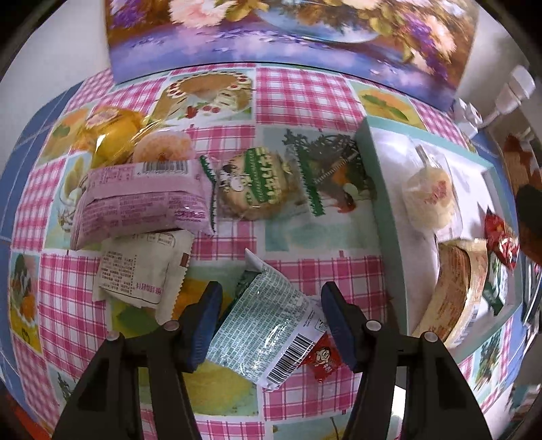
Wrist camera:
Comparing the tray @ x=383, y=217 with the white packet @ x=142, y=271, the object at greater depth is the tray.
Comparing the silver-green snack packet @ x=267, y=325 with the green-striped round cake @ x=257, y=183, the object at greater depth is the green-striped round cake.
Comparing the point at x=321, y=222 with the small red candy @ x=322, y=359, the object at greater depth is the point at x=321, y=222.
Comparing the point at x=210, y=336 with the point at x=245, y=405, the object at greater depth is the point at x=245, y=405.
